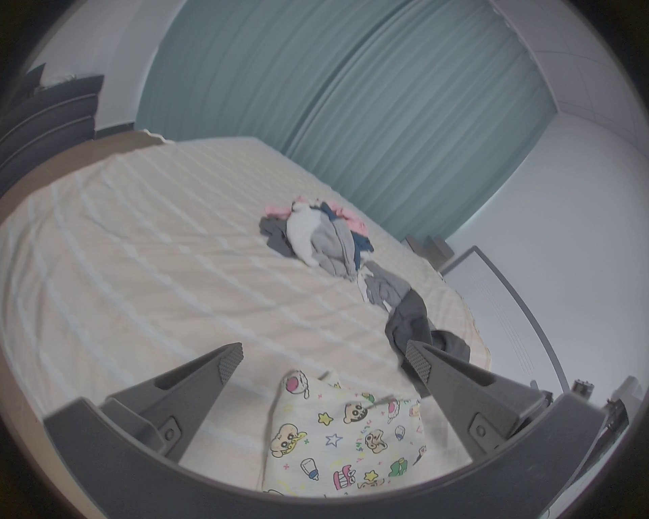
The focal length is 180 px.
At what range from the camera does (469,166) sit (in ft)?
3.730

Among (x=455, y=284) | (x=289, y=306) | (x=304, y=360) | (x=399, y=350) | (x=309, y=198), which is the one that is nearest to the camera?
(x=304, y=360)

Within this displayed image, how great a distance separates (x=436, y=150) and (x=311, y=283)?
57.97 inches

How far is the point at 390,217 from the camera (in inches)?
59.24

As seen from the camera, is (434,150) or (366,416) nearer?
(366,416)

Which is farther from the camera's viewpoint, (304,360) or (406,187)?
(406,187)

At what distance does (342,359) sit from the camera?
13.04 inches

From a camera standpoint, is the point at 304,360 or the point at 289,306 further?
the point at 289,306

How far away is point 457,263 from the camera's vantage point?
4.482 feet

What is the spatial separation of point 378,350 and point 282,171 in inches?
35.29

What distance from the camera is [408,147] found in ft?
3.668

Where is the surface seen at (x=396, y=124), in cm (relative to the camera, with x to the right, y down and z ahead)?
(52.9, -97.9, 102.3)

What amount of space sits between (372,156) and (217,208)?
1207 mm

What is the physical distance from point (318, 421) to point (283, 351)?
127 millimetres

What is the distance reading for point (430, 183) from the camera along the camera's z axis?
4.190 ft

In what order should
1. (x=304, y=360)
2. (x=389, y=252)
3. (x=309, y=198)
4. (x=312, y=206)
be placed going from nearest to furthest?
(x=304, y=360)
(x=312, y=206)
(x=309, y=198)
(x=389, y=252)

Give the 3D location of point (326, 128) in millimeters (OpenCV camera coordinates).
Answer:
(23, -938, 1077)

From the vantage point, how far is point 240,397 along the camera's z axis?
7.41 inches

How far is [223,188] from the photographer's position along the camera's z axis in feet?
1.545

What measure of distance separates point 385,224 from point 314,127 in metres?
1.014

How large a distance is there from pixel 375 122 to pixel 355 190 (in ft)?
1.795

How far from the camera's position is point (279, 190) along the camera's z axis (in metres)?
0.682

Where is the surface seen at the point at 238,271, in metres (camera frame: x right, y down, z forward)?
(-0.167, 0.024, 0.326)
